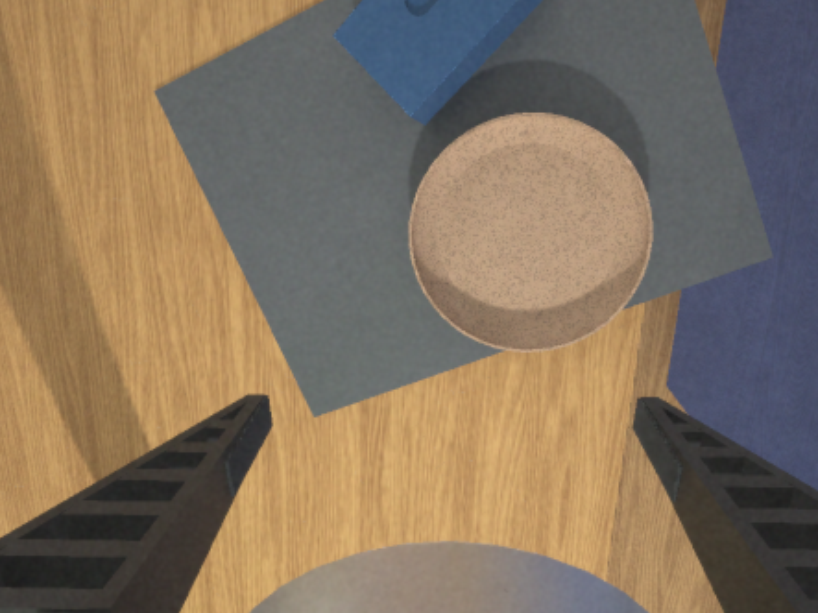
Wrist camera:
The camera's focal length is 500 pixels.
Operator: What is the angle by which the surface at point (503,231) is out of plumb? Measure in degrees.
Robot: About 90°.
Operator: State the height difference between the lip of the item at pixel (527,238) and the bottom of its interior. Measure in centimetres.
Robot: About 2cm.
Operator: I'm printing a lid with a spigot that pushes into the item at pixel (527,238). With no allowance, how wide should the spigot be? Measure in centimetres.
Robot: About 18cm.
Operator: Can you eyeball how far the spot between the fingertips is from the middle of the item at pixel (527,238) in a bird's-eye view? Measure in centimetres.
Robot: About 4cm.
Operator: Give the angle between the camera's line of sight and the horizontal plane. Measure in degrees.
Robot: About 71°.
